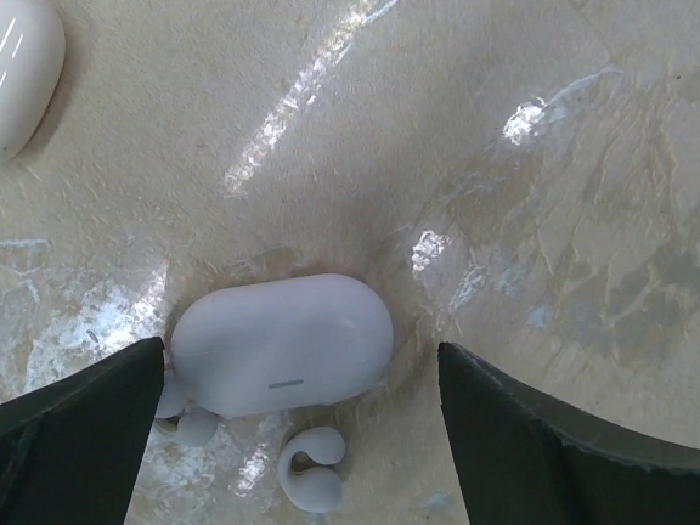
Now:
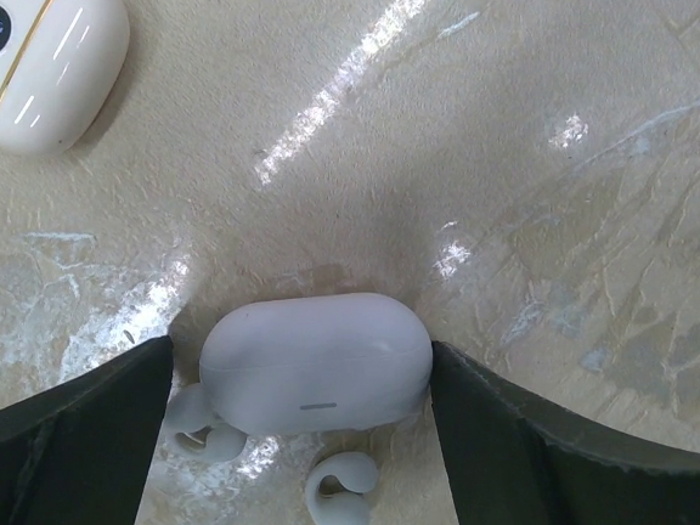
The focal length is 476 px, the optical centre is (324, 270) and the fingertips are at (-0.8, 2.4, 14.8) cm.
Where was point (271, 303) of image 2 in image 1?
[232, 290]
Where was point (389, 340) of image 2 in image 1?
[352, 317]
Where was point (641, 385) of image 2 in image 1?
[583, 337]
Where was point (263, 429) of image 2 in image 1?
[234, 410]
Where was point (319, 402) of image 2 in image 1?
[286, 380]
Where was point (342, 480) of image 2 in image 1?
[311, 455]
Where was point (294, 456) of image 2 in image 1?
[264, 437]
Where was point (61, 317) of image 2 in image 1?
[22, 323]
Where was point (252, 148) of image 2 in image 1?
[195, 143]
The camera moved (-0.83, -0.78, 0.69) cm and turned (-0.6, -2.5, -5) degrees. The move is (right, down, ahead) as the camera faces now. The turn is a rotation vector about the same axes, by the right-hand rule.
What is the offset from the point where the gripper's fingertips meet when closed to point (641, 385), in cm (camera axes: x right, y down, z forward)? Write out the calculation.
In image 1: (583, 337)
Lens distortion: small
Without the rotation = (583, 337) rotated by (0.6, 2.5, 5) degrees = (603, 357)
Disparity in x = 603 − 641 = -38 px
Pixels from centre = 603 − 324 = 279 px
Depth = (focal length × move right − pixels from centre × move ahead) ÷ disparity = (476 × (-0.83) − 279 × 0.69) ÷ (-38) = (-395.08 − 192.51) ÷ (-38) = -587.59 ÷ (-38) = 15.5 cm
Right of the camera ≈ 10.5 cm
Down from the camera ≈ 3.8 cm
From the fingertips = (right, down, depth) − fingertips = (10.5, 3.8, 15.5) − (-0.8, 2.4, 14.8) = (11.3, 1.4, 0.7) cm
Is that point where the fingertips would close? no
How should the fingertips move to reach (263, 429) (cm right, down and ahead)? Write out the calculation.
In image 1: (234, 410)
Lens distortion: small
Without the rotation = (234, 410) rotated by (0.6, 2.5, 5) degrees = (244, 396)
Disparity in y = 396 − 429 = -33 px
Pixels from centre = 396 − 270 = 126 px
Depth = (focal length × move down − pixels from centre × move ahead) ÷ disparity = (476 × (-0.78) − 126 × 0.69) ÷ (-33) = (-371.28 − 86.94) ÷ (-33) = -458.22 ÷ (-33) = 13.9 cm
Right of the camera = (x − centre x) × depth ÷ focal length = (263 − 324) × 13.9 ÷ 476 = -1.8 cm
Down from the camera = (y − centre y) × depth ÷ focal length = (429 − 270) × 13.9 ÷ 476 = 4.6 cm
From the fingertips = (right, down, depth) − fingertips = (-1.8, 4.6, 13.9) − (-0.8, 2.4, 14.8) = (-1.0, 2.2, -0.9) cm
Is that point where the fingertips would close? yes
